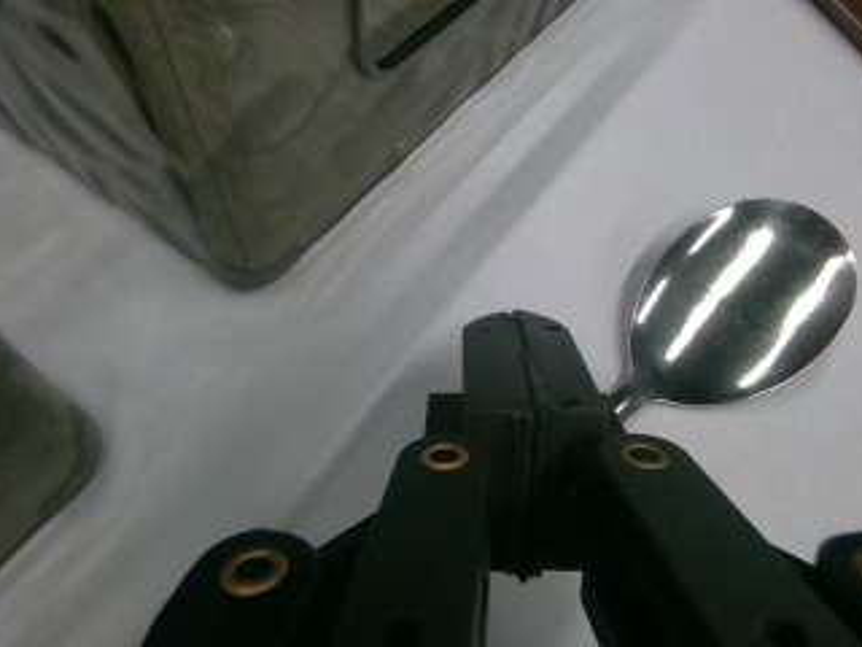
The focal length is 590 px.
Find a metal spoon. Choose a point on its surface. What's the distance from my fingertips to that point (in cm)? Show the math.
Where the fingertips would meet: pixel (507, 362), depth ≈ 11.4 cm
Metal spoon: pixel (739, 303), depth ≈ 11.4 cm
Ahead = object depth − fingertip depth = 11.4 − 11.4 = 0.0 cm
Right of the fingertips ≈ 4.6 cm
Down from the fingertips ≈ -1.2 cm
Total distance = √(ahead² + right² + down²) = √(0.0² + 4.6² + (-1.2)²) = 4.8 cm
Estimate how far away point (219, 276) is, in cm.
11.8
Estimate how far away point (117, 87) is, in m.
0.080
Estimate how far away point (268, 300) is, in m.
0.119
